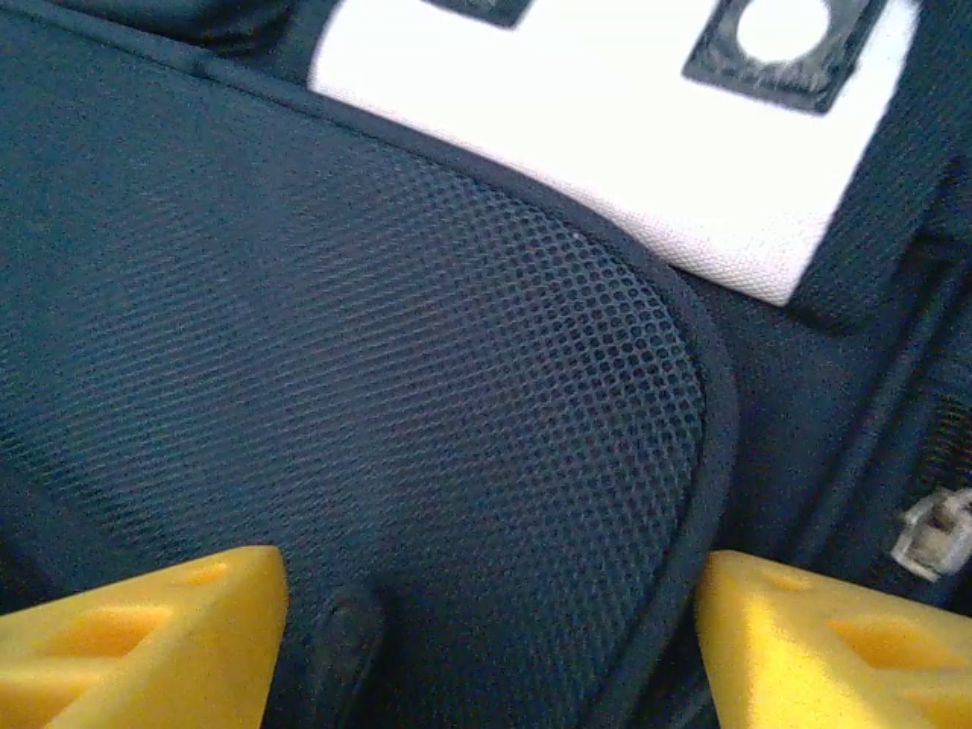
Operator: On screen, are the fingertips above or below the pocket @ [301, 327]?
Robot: The fingertips appear below the pocket @ [301, 327] in the photo.
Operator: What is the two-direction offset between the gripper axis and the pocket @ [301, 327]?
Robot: The gripper should go 38 millimetres left and 26 millimetres up.
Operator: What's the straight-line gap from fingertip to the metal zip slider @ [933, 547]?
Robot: 68 millimetres away.
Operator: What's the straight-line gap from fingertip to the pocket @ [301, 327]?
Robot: 60 millimetres away.
